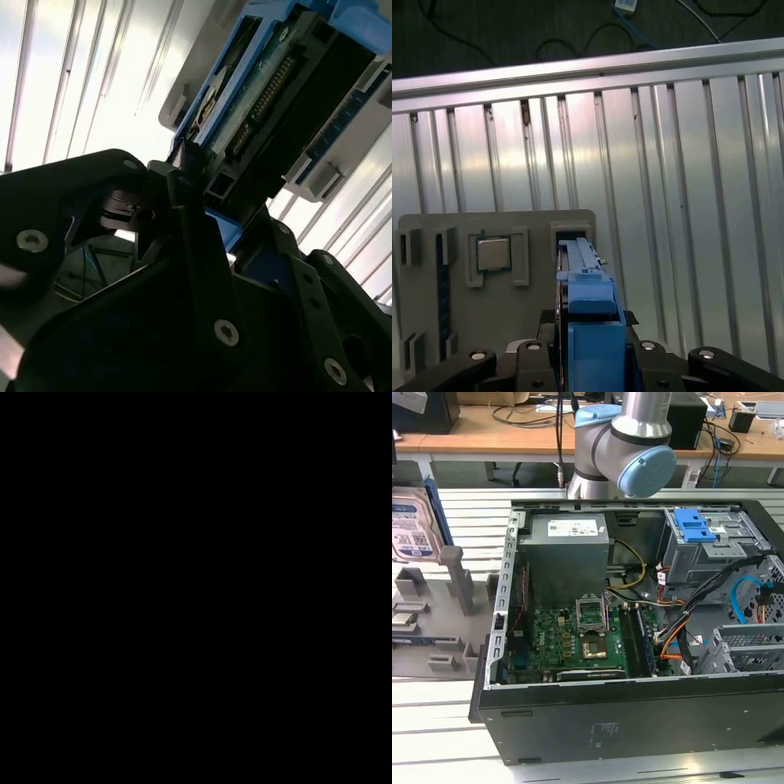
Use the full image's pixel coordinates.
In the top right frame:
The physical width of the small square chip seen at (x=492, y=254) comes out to 3.3 cm.
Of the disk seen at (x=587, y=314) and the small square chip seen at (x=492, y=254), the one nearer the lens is the disk.
